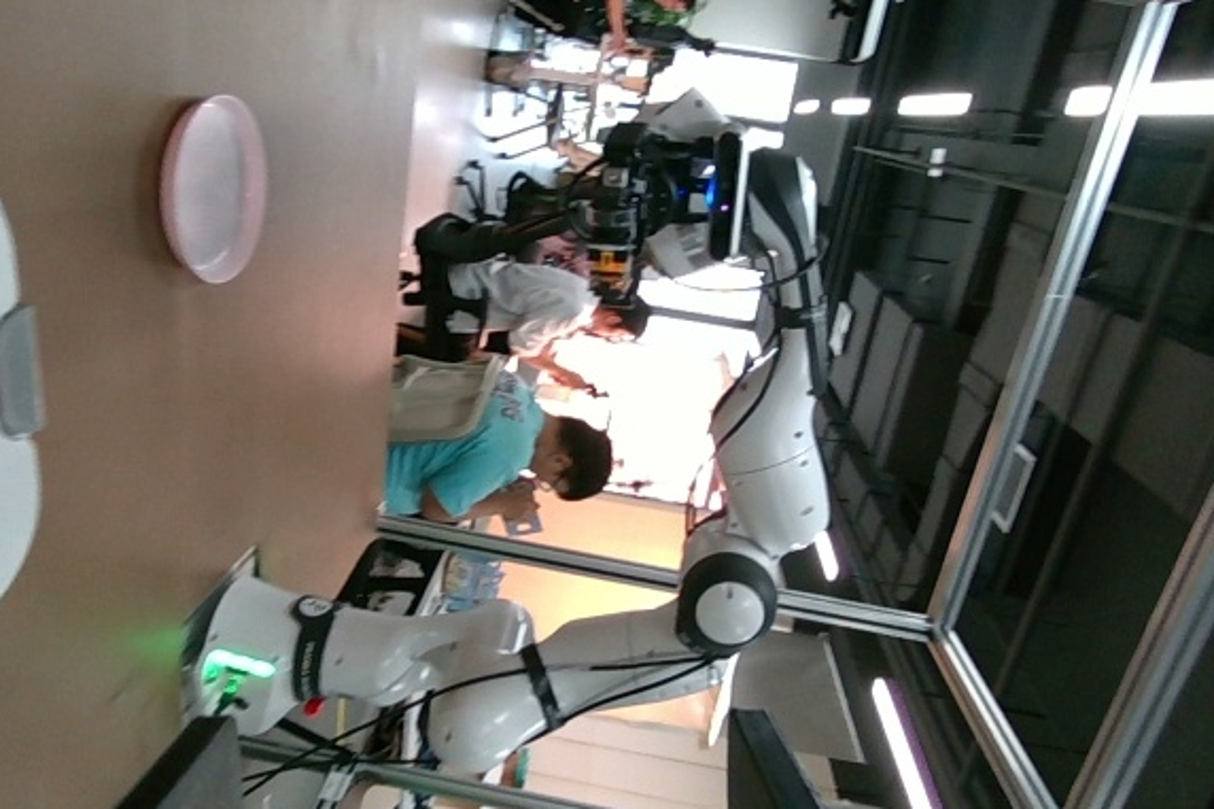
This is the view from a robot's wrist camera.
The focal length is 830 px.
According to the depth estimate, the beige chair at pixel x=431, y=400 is 2348 mm from the camera.
